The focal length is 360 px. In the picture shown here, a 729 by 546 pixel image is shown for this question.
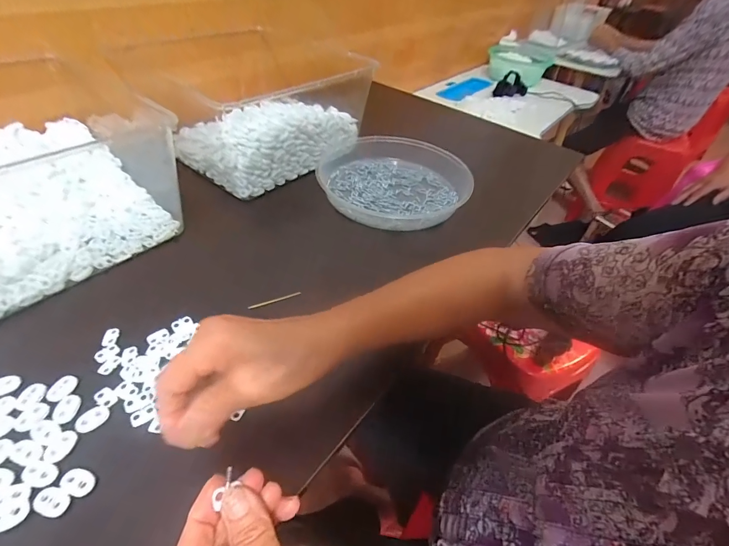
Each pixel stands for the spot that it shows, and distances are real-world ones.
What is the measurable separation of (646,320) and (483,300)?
114 millimetres

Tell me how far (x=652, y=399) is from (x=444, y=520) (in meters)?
0.244

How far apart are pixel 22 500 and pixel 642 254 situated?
44.7 cm

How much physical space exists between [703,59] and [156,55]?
1.884 meters

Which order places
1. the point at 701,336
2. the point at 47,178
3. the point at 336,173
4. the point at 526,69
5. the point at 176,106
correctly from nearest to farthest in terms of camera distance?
the point at 701,336 → the point at 47,178 → the point at 336,173 → the point at 176,106 → the point at 526,69

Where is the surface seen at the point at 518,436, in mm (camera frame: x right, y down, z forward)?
(157, 166, 362)

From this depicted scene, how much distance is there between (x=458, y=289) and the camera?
1.001 ft

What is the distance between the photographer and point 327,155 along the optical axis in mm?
591

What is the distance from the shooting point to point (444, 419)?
55.1 cm

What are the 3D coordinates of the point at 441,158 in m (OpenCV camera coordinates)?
(0.130, -0.193, 0.603)

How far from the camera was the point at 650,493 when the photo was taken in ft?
0.667

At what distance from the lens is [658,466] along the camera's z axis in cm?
19.9

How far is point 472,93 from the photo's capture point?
126.2 centimetres

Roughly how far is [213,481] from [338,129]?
0.519 metres

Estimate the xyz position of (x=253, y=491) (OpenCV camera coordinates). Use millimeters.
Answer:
(-67, 132, 216)

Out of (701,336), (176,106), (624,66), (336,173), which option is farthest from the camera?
(624,66)

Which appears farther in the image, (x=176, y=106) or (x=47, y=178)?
(x=176, y=106)

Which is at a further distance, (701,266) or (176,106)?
(176,106)

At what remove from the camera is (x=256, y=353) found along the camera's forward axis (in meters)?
0.219

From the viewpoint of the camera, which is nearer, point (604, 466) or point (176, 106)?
point (604, 466)

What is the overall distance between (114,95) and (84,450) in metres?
0.541

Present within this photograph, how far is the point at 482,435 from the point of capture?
1.453 feet

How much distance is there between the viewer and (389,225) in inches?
19.19
